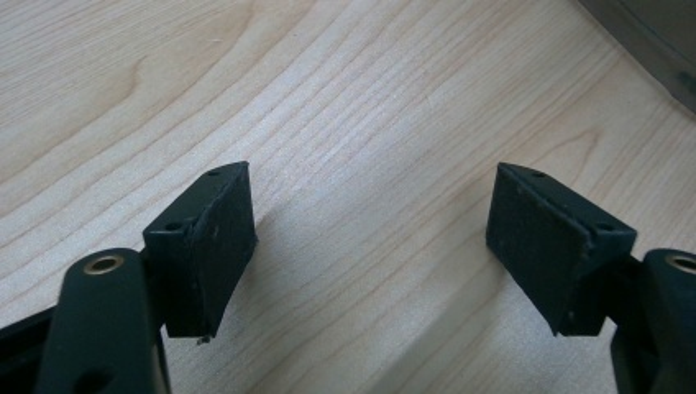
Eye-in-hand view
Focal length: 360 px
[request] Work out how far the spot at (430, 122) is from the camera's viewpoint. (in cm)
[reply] Roughly 12.4 centimetres
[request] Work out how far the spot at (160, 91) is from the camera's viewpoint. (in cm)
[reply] Roughly 12.7 centimetres
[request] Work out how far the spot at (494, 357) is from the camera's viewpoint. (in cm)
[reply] Roughly 9.3 centimetres
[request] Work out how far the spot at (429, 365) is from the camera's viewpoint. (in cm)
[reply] Roughly 9.2 centimetres
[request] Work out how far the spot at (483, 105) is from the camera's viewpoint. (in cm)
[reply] Roughly 12.7 centimetres
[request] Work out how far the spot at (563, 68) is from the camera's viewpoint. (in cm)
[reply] Roughly 13.5 centimetres
